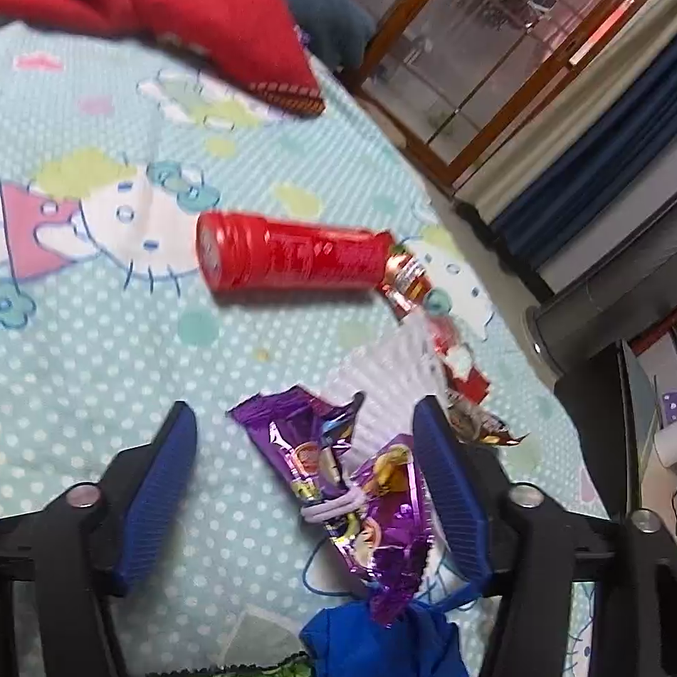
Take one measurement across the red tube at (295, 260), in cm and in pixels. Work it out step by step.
Actual size ≈ 3.0 cm
Edge pixels: (295, 221), (295, 292)
Size in the image = 292 - 221 = 71 px
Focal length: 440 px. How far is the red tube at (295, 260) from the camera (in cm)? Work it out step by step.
Distance from the camera = focal length * actual size / size in the image = 440 * 3.0 / 71 = 18.6 cm
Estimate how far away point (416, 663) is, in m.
0.091
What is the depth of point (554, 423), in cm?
26.5
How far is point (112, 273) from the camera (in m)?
0.153
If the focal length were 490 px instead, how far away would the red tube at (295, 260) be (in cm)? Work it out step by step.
Distance from the camera = focal length * actual size / size in the image = 490 * 3.0 / 71 = 20.7 cm
